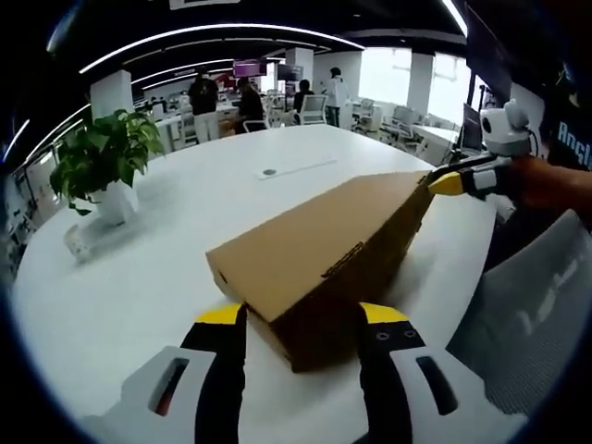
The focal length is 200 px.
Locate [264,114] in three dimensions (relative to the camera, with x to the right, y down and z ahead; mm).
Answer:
(-561, -1520, 2465)

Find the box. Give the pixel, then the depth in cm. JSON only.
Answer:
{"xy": [324, 264], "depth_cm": 12.1}

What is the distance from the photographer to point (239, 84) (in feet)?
7.136

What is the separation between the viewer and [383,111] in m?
4.205

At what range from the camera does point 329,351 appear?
20.0 cm

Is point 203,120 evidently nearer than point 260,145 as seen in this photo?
No

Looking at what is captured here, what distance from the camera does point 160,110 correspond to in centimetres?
333.3

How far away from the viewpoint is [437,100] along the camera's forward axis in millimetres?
3223

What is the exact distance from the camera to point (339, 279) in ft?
0.377

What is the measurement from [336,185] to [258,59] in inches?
132.61

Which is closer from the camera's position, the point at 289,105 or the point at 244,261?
the point at 244,261

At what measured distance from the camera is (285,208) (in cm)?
42.9

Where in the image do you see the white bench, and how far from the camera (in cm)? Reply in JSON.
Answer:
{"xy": [166, 231], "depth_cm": 35.6}

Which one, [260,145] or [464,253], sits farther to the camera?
[260,145]

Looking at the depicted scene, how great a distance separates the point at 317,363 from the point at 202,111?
2.913m

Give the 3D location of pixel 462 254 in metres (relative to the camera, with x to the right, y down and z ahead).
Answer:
(0.348, 0.074, 0.317)

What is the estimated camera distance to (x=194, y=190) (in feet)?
1.623

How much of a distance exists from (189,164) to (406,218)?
2.512 ft

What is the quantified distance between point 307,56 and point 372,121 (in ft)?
11.394
